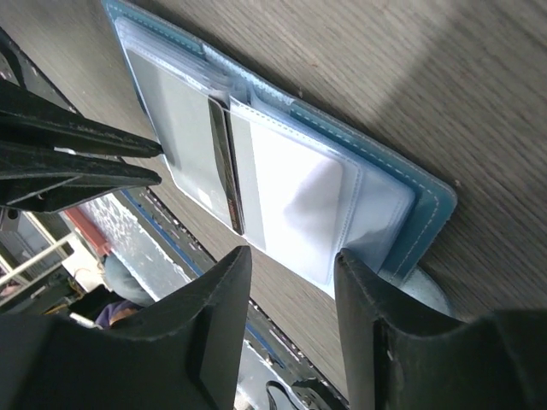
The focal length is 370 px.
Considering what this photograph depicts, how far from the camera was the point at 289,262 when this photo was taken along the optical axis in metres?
0.180

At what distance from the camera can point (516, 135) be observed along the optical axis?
0.078m

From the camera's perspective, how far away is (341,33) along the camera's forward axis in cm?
9.6

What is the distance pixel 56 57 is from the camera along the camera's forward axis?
0.933 feet

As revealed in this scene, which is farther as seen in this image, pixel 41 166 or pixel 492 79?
pixel 41 166

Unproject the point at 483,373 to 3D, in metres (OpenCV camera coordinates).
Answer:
(0.022, 0.018, 0.036)

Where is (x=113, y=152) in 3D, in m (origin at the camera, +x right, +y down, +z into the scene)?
(-0.084, -0.028, 0.201)

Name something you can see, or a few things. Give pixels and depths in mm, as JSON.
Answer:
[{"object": "blue fold-over card holder", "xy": [308, 196], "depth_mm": 133}]

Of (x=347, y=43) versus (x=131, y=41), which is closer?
(x=347, y=43)

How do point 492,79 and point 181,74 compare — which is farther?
point 181,74

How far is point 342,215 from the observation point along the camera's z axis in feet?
0.418

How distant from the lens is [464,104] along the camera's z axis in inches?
3.27

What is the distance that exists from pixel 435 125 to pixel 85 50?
224 millimetres

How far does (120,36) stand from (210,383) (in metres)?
0.133

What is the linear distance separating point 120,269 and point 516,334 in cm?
93.0

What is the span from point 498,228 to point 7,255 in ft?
13.086

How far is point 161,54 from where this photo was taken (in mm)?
138

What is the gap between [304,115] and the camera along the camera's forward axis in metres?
0.116
